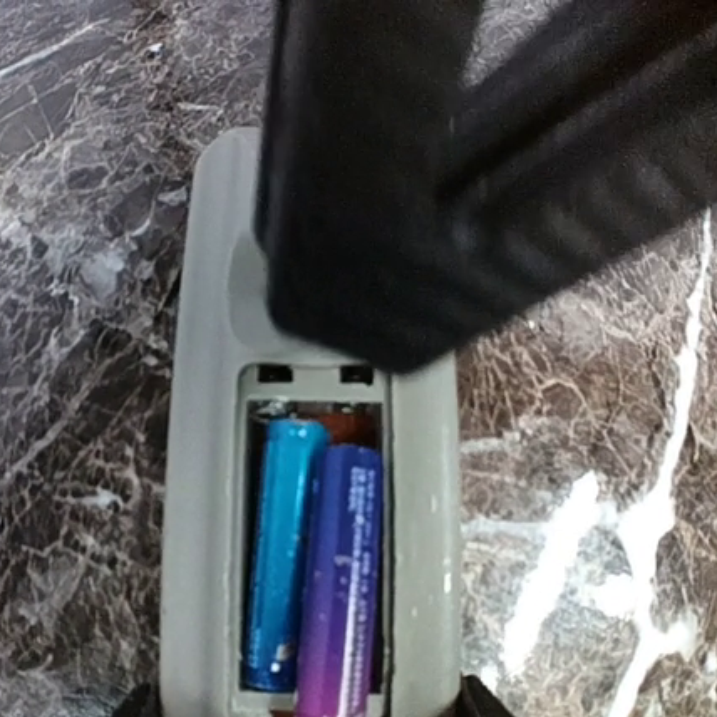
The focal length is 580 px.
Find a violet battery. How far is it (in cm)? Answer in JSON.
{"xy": [349, 510], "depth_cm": 8.2}
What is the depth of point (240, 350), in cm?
9.2
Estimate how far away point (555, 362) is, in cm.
11.7
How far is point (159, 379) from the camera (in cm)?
11.5
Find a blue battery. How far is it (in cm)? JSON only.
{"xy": [297, 443], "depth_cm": 8.7}
